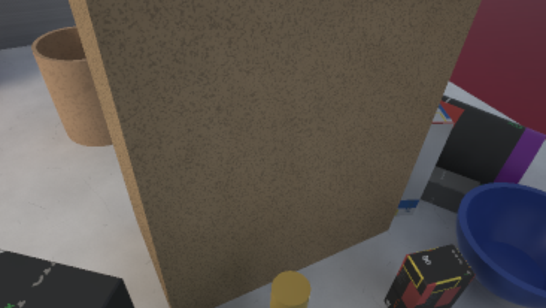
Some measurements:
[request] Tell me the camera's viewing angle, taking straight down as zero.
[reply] 51°
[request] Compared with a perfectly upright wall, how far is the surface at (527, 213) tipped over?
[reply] 26°
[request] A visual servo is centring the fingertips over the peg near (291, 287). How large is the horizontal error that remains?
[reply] 45 mm
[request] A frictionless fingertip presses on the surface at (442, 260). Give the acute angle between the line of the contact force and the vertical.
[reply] 0°
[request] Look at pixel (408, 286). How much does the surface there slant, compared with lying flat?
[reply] 90°
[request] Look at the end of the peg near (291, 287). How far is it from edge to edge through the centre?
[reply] 17 mm
